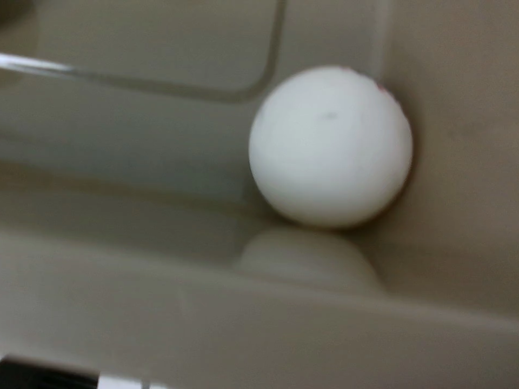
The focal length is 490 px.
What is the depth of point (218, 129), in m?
0.15
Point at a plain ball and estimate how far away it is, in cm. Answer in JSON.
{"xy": [331, 133], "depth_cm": 11.3}
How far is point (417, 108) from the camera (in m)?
0.13
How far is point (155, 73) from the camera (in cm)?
15.4
